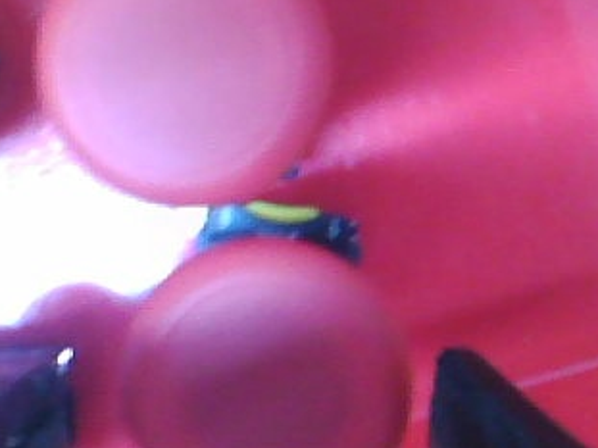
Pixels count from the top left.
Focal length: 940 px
What depth would a depth sensor at the camera report for the spot at (187,377)? No need to be exact.
Its depth is about 12 centimeters.

Can you tell how far the spot at (133,185) is from the camera? No need to be exact.
Somewhere near 12 centimeters.

Camera-to-spot at (185,372) range? No need to be exact.
I'd estimate 12 centimeters.

How far apart, point to point, are the spot at (133,185) and the spot at (527,297)? No need to be exact.
Estimated: 11 centimeters.

Distance of the spot at (527,297) from the lens? No need to be exact.
About 20 centimeters.

Depth estimate for the spot at (145,189), please. No need to be exact.
The camera is 12 centimeters from the spot at (145,189).

Relative to the spot at (114,162), how far back does the spot at (433,149) sit? No need to be exact.
About 8 centimeters.

Give an estimate of the distance between the spot at (433,149) and the spot at (185,372). No need to be exact.
Roughly 9 centimeters.

